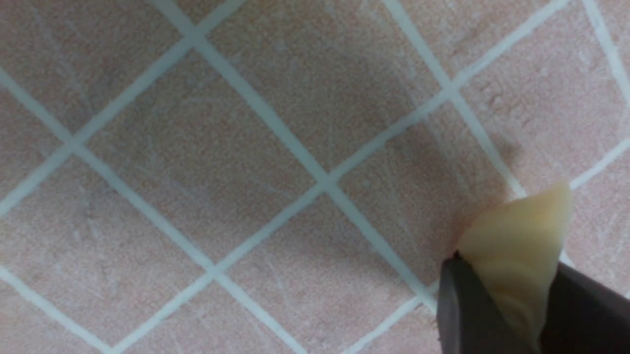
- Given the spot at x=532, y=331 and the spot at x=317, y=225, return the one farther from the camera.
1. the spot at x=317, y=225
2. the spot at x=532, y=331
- 1. the spot at x=317, y=225
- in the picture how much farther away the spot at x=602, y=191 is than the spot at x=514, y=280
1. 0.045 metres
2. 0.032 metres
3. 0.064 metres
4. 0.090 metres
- 2. 0.032 metres
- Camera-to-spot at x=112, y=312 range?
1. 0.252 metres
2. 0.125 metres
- 2. 0.125 metres
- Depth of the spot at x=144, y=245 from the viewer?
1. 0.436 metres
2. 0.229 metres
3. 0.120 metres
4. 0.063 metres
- 3. 0.120 metres
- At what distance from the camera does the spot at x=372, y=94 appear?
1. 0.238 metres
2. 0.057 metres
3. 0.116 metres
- 3. 0.116 metres
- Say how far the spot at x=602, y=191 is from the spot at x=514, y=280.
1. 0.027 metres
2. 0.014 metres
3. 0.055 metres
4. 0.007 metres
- 3. 0.055 metres
